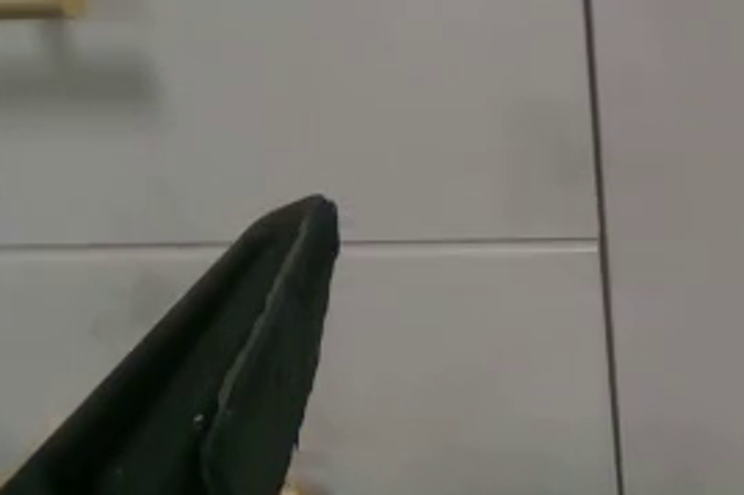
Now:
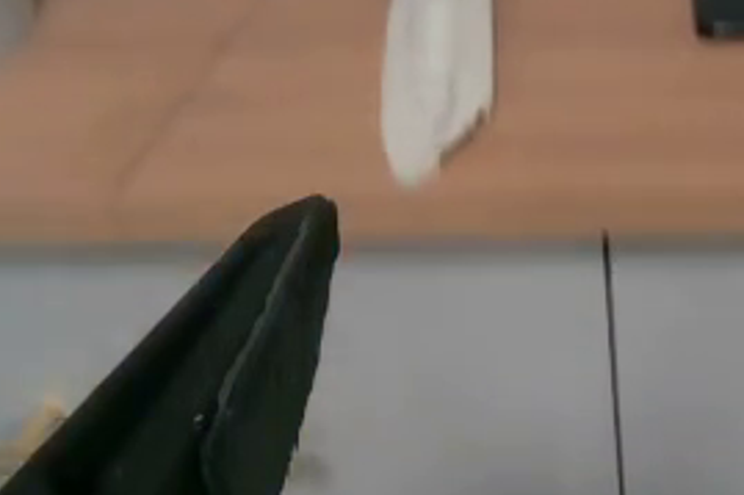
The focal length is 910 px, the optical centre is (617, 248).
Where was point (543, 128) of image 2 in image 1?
out of view
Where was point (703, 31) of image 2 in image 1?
out of view
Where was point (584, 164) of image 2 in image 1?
out of view
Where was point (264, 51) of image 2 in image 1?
out of view
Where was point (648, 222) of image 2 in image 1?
out of view
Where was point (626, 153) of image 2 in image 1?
out of view
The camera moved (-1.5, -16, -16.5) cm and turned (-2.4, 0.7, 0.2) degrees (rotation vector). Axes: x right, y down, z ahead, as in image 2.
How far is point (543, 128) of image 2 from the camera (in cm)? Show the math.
In image 1: out of view, so can't triangulate
Depth ≈ 29.8 cm
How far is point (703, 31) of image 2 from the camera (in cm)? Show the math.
In image 1: out of view, so can't triangulate
Depth ≈ 33.5 cm
